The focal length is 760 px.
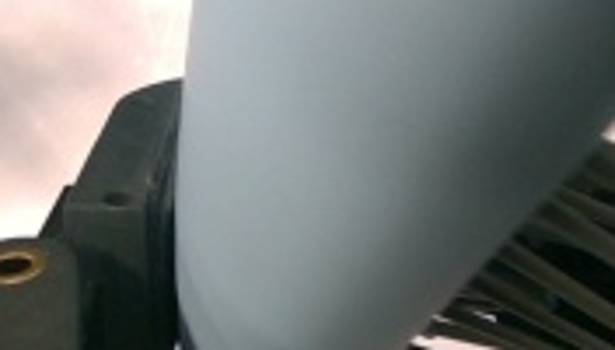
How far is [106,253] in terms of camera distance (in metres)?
0.078

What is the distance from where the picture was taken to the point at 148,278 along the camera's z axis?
0.259ft

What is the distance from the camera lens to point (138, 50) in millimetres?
361

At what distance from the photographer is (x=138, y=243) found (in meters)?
0.078

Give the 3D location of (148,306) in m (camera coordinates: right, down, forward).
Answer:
(-0.017, 0.013, 0.079)

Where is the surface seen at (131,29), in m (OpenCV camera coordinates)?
(-0.089, -0.073, 0.375)

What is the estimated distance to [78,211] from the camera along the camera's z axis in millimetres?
78

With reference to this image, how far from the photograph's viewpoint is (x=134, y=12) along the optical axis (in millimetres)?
384

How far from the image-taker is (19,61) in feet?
1.288

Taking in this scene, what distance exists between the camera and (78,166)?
32.5 cm

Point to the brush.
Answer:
(456, 19)
